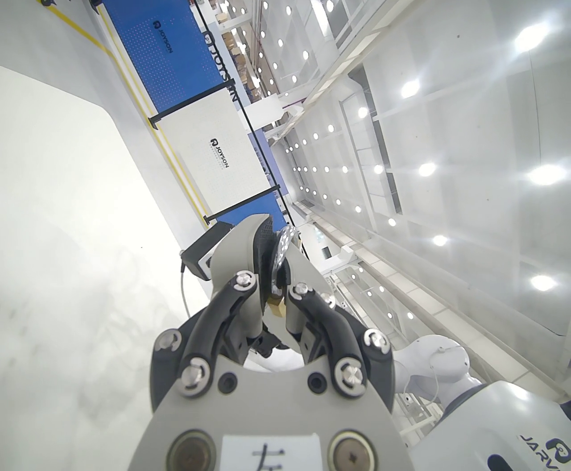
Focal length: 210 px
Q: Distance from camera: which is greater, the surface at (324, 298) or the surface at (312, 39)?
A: the surface at (312, 39)
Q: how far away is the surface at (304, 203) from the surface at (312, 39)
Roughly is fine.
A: 5.1 m
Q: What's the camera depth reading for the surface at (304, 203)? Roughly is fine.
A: 8.6 m
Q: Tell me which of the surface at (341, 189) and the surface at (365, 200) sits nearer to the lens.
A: the surface at (365, 200)
